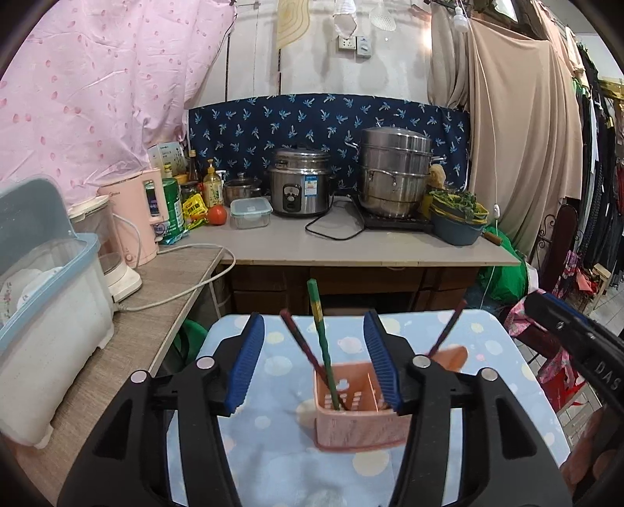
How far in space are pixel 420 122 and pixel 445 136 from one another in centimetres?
14.5

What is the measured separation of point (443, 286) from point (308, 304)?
546 millimetres

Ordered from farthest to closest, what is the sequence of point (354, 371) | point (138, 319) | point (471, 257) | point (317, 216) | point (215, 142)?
point (215, 142) > point (317, 216) > point (471, 257) > point (138, 319) > point (354, 371)

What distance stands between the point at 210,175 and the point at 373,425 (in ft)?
3.419

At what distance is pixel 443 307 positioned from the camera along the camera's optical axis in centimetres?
91.8

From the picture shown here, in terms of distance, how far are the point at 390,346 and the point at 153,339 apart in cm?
41.3

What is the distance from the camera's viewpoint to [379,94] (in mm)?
1027

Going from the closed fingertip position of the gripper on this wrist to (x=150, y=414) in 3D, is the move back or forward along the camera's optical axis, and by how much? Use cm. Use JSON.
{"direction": "back", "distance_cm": 8.0}

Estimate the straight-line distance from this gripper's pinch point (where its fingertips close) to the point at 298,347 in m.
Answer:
0.334

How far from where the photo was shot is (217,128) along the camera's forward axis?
101.0 cm

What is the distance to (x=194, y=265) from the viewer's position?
1.836 feet

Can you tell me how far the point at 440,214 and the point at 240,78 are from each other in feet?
3.784

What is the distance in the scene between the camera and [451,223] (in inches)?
29.01

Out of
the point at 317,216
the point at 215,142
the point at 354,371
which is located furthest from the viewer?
the point at 215,142

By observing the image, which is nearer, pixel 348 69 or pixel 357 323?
pixel 357 323

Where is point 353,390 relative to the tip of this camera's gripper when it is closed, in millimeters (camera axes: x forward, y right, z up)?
(127, 50, -135)

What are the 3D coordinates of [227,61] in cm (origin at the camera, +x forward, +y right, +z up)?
(90.9, -45.3, 101.5)

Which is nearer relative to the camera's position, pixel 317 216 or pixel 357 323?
pixel 357 323

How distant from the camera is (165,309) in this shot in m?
0.409

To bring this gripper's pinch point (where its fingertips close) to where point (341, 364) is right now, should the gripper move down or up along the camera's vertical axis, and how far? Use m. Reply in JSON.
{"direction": "down", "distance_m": 0.086}

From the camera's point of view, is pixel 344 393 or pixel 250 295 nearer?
pixel 344 393

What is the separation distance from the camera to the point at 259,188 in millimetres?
1059

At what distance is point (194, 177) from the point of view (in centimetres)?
95.3

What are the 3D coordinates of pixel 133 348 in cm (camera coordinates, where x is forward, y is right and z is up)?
(30.6, -31.0, -16.7)

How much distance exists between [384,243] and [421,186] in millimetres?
279

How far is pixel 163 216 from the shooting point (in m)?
0.574

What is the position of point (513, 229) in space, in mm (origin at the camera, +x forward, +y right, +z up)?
(1064, 1203, 141)
